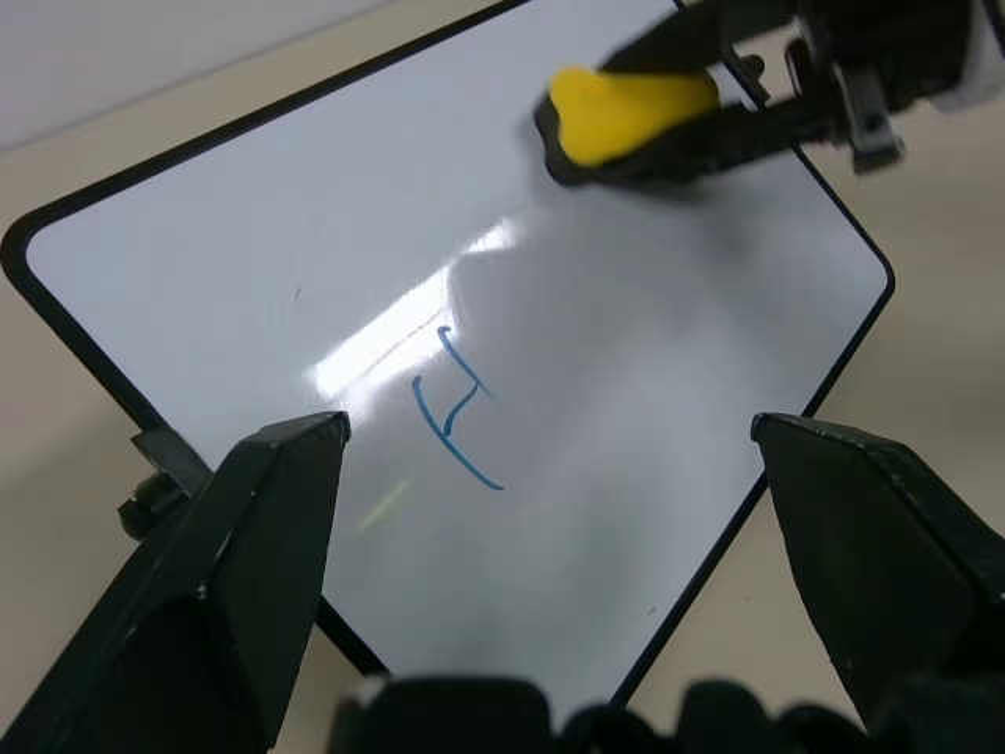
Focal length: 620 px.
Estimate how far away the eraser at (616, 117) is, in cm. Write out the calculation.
Real size ≈ 4.7 cm
Opposite edges: (558, 117), (698, 117)
Size in pixels = 698 - 558 = 140 px
Depth = focal length · real size / size in pixels = 620 · 4.7 / 140 = 20.8 cm
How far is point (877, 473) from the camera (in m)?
0.07
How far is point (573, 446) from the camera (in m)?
0.19
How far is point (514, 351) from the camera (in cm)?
18.9
